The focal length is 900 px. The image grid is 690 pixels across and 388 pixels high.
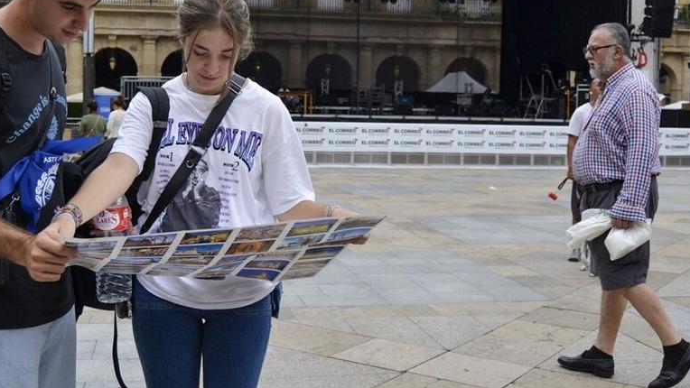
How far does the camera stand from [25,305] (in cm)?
215

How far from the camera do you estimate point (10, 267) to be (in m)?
2.11

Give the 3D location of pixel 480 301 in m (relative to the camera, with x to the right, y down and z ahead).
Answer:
(0.98, 0.78, 6.67)

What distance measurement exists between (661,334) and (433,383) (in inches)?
45.8

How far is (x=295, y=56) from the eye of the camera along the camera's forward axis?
36.8 meters

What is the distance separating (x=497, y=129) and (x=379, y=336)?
17.7m

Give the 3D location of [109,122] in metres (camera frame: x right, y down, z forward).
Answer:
(-4.01, -1.22, 15.16)

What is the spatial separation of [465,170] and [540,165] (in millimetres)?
3023

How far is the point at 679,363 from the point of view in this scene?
4648 mm

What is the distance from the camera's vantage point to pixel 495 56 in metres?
38.3

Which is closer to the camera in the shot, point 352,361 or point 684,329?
point 352,361

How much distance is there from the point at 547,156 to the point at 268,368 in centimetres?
1941

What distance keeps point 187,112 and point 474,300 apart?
4545 mm

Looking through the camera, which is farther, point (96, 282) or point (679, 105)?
point (679, 105)

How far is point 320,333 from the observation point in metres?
5.64

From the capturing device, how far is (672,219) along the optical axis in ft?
39.3

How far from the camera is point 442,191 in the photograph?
1537 cm

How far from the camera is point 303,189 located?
2.62m

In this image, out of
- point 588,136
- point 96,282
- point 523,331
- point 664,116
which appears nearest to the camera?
point 96,282

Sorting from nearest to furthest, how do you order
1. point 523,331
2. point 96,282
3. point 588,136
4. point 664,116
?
point 96,282 < point 588,136 < point 523,331 < point 664,116

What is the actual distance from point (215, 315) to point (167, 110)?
591 millimetres

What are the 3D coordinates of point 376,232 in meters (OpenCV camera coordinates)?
(0.34, 0.42, 9.98)
